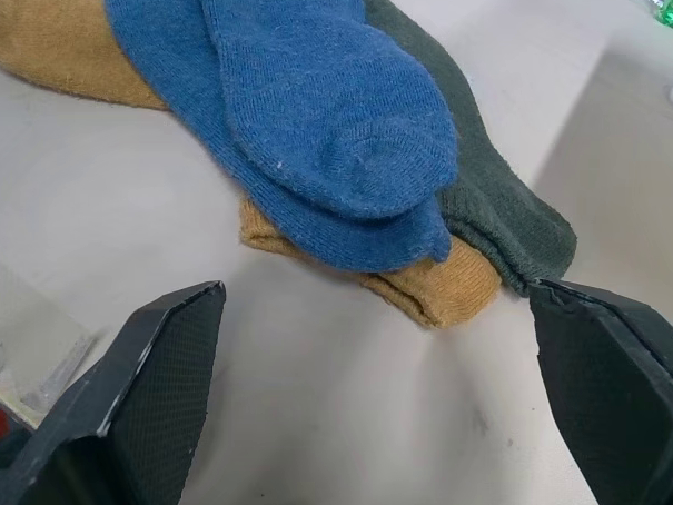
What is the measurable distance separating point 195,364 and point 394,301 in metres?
0.070

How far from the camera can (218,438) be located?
10.3 cm

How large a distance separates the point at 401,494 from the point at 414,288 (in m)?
0.056

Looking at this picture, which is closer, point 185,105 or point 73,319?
point 73,319

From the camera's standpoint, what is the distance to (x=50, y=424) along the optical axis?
5.8cm

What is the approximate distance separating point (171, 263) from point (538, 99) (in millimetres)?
243

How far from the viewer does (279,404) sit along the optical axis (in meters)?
0.111

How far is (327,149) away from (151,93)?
7.3 centimetres

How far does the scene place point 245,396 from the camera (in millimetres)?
109

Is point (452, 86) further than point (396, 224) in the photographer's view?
Yes

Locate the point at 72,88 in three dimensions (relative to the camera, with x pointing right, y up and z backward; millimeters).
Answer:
(-92, 58, -152)

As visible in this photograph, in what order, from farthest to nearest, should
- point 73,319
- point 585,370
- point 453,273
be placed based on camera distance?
point 453,273 → point 73,319 → point 585,370

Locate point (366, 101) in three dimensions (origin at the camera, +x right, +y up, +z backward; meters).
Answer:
(0.010, 0.051, -0.149)

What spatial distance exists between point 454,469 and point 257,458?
0.168 feet

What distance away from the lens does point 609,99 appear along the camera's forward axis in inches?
11.85

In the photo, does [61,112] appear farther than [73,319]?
Yes

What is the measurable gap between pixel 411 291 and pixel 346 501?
60mm

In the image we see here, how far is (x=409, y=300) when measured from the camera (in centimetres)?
13.6

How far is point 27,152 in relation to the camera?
0.438ft

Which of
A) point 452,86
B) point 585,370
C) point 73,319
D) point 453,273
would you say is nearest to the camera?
point 585,370

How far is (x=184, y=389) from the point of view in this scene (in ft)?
0.254

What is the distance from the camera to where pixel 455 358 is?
131 millimetres

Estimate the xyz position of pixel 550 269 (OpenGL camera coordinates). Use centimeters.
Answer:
(7.9, -0.6, -16.1)
